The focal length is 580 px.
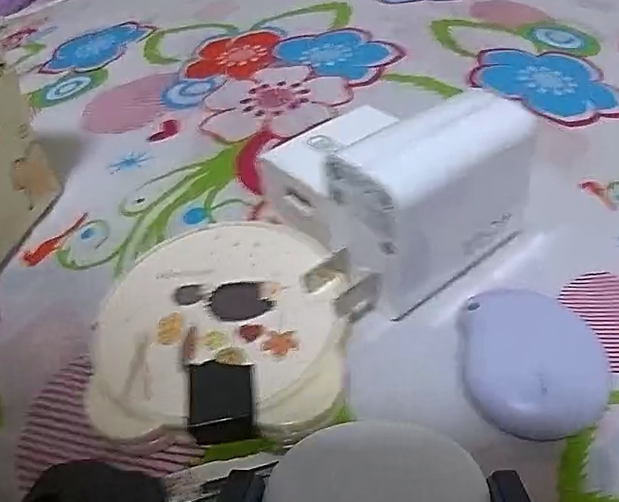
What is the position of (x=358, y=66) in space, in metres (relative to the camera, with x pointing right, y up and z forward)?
(0.023, 0.094, 0.284)

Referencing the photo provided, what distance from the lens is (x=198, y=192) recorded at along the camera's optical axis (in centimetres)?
21.8

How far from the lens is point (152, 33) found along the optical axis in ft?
1.205

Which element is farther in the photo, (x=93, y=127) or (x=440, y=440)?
(x=93, y=127)

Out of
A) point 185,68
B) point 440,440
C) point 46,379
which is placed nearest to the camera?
point 440,440

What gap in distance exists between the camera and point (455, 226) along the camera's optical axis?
0.151 meters

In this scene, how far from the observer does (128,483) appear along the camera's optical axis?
126mm

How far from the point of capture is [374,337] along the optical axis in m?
0.156

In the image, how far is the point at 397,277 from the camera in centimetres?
14.7

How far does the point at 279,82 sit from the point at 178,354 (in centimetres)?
17.1

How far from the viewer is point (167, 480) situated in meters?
0.129

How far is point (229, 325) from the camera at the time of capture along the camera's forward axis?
15.4 centimetres

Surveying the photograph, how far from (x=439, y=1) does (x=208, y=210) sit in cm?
24.5

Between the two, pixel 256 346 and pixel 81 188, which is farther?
pixel 81 188

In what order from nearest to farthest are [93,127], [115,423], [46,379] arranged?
[115,423], [46,379], [93,127]

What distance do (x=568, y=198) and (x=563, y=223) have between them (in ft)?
0.049

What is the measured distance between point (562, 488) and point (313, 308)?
0.079 meters

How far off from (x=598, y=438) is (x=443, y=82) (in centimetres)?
18.9

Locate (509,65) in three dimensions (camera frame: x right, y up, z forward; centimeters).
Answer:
(9.9, 9.8, 27.5)

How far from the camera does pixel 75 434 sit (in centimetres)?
14.3

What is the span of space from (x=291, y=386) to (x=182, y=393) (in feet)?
0.090

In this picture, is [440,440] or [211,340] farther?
[211,340]

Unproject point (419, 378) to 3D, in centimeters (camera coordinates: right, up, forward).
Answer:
(2.8, -3.3, 14.4)
